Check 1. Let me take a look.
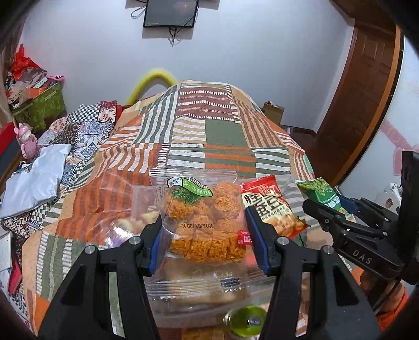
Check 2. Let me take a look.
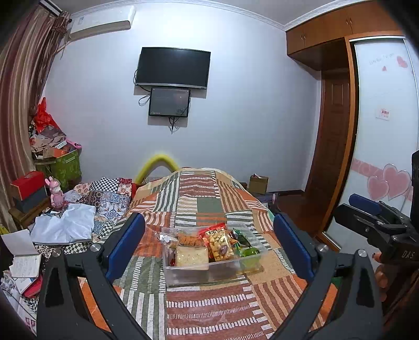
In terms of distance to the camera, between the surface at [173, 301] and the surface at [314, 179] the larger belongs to the surface at [314, 179].
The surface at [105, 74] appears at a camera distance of 124 centimeters.
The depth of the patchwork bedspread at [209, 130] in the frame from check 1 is 42 centimeters.
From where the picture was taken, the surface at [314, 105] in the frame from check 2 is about 194 centimeters away.
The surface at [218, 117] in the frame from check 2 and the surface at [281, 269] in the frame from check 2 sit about 158 centimeters from each other.
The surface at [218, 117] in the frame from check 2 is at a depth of 170 centimeters.
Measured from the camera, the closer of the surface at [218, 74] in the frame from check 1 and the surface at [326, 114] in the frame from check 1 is the surface at [218, 74] in the frame from check 1.
